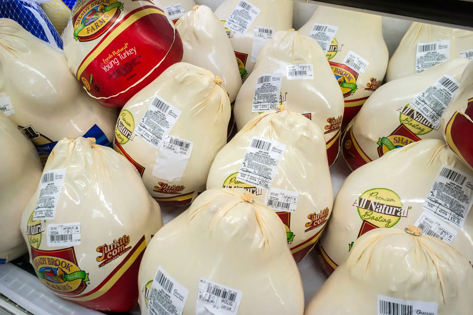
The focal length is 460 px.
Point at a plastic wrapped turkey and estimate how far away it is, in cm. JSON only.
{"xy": [90, 225], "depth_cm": 83.1}
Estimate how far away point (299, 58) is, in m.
1.019
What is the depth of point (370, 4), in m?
0.616
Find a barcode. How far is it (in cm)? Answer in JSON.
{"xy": [221, 292], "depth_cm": 71.6}
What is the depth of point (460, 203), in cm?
84.0
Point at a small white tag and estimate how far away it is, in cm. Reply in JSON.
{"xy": [261, 162], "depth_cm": 88.6}
